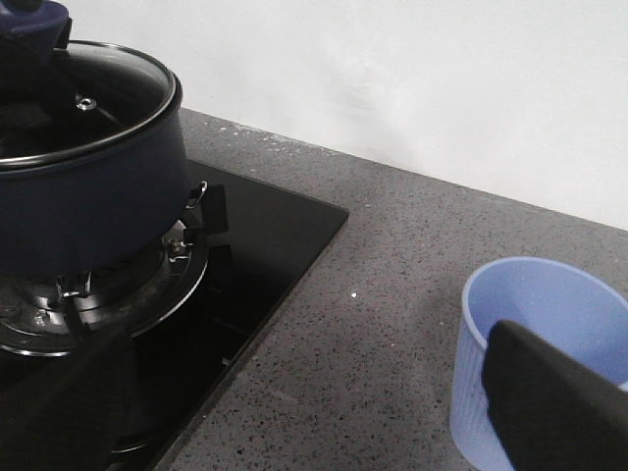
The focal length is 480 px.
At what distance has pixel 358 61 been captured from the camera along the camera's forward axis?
18.84 inches

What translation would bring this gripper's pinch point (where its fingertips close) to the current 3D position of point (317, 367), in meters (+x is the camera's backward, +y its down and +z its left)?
(-0.206, 0.064, 0.001)

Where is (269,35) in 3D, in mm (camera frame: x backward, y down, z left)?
(-506, -199, 51)

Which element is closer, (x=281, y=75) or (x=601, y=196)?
(x=601, y=196)

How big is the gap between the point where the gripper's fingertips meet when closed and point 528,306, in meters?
0.19

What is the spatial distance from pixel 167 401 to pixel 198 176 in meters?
0.25

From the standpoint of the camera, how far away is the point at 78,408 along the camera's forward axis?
0.09 meters

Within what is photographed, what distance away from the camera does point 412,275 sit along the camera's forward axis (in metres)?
0.39

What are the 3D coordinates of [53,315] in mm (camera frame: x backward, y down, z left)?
(-333, 62, 181)

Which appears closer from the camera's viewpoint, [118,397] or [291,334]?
[118,397]

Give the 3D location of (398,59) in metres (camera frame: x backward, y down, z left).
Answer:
(-0.460, -0.158, -0.077)

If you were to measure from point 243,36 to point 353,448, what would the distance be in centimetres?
42.2

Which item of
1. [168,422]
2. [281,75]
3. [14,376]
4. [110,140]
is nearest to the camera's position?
[110,140]

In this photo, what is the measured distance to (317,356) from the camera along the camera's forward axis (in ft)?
1.08

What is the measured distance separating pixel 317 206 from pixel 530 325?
22.9 cm

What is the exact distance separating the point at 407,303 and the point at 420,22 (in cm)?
25.1

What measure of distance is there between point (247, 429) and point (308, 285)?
0.12 m

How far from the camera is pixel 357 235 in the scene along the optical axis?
432 millimetres

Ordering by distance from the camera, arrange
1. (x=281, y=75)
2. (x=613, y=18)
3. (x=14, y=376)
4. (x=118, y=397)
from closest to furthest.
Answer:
1. (x=118, y=397)
2. (x=14, y=376)
3. (x=613, y=18)
4. (x=281, y=75)

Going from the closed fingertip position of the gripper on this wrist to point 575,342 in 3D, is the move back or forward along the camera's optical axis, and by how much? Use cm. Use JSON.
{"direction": "forward", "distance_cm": 13.4}

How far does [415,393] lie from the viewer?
0.31 meters

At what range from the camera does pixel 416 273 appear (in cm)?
39.5

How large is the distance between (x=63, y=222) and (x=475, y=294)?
0.22 meters

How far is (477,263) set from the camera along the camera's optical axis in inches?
15.94

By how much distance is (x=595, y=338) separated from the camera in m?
0.24

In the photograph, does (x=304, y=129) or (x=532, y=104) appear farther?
(x=304, y=129)

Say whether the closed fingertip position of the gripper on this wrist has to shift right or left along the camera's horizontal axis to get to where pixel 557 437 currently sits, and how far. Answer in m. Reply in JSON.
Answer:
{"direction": "right", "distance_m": 0.043}
